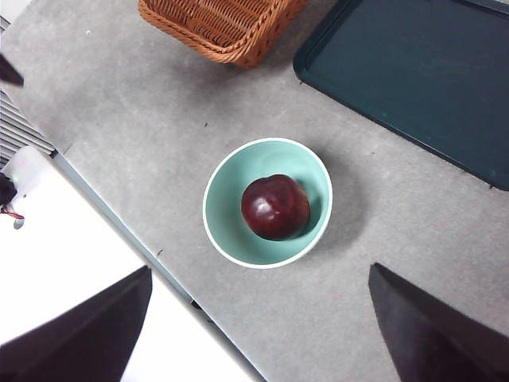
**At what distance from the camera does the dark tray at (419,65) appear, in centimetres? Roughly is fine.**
I'd estimate 36 cm.

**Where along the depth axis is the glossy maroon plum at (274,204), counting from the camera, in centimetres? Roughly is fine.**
Roughly 30 cm.

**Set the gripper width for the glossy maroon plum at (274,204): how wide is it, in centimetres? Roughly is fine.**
I'd say 6 cm.

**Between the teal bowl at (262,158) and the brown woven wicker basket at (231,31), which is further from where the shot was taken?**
The brown woven wicker basket is the farther one.

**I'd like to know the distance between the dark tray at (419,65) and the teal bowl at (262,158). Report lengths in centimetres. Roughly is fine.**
The distance is about 18 cm.

